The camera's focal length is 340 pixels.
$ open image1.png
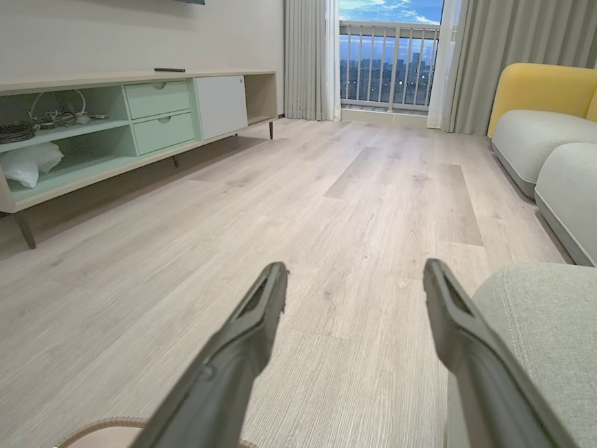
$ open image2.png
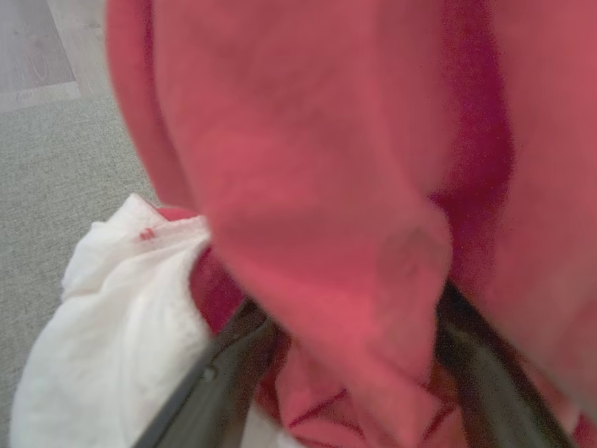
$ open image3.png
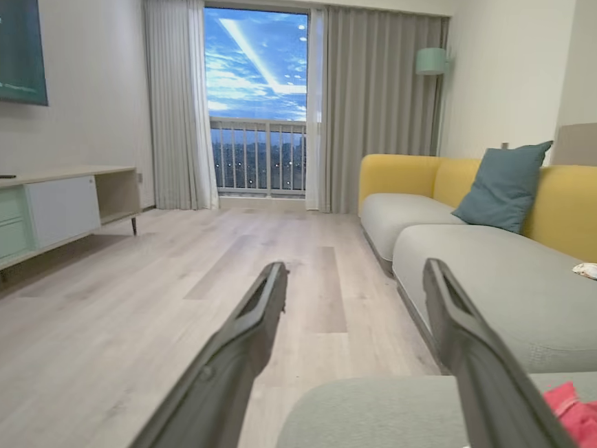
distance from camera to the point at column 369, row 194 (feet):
9.4
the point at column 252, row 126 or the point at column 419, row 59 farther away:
point at column 252, row 126
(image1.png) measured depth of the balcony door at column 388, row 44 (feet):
11.1
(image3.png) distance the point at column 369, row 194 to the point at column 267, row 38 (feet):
6.8
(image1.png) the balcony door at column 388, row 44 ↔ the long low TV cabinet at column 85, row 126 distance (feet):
10.0
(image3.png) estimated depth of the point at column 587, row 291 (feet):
2.5
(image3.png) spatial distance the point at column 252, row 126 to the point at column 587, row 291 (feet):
11.5
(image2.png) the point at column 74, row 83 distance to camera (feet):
3.0
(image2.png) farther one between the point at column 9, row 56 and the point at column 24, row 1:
point at column 24, row 1
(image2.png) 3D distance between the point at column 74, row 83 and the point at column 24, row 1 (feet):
2.0
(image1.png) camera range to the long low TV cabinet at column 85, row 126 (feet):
4.4
